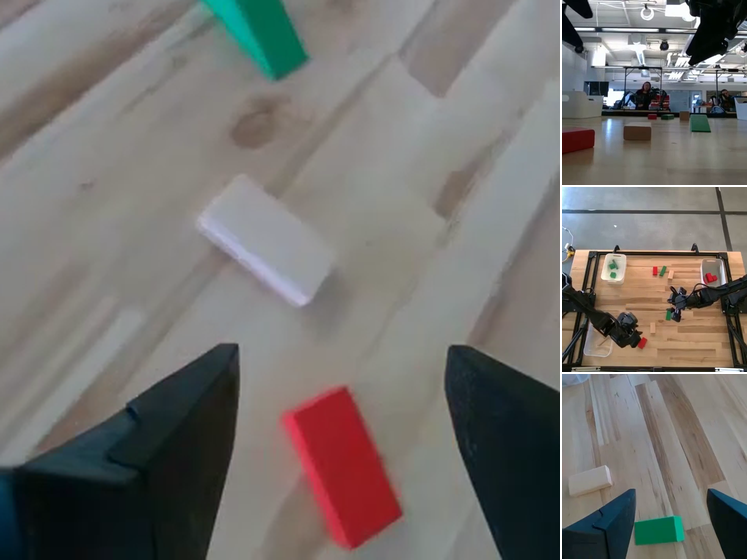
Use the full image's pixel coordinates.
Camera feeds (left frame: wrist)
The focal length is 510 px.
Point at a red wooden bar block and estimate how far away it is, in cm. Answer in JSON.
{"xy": [342, 463], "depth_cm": 21.5}
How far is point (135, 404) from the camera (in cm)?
7.6
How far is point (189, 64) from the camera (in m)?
0.25
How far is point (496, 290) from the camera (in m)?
0.29
